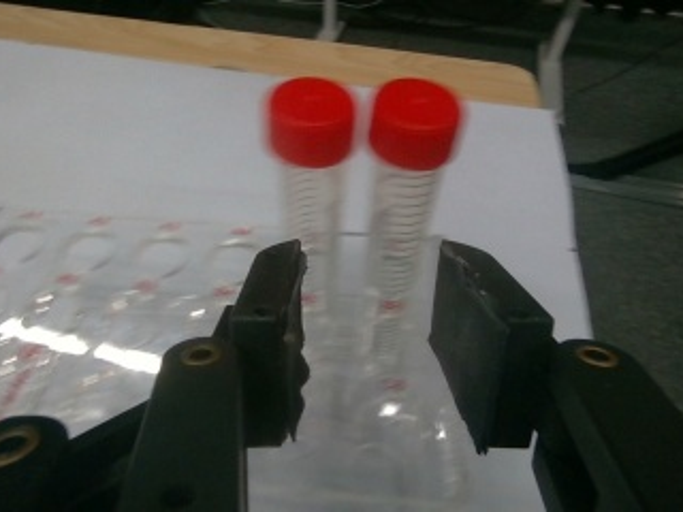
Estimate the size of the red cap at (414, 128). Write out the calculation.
Physical span ≈ 2.0 cm
Edges: (409, 167), (421, 80)
Apparent span = √((421 − 409)² + (167 − 80)²) = 88 px
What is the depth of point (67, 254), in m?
0.147
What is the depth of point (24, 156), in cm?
28.2
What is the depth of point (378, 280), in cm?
13.7
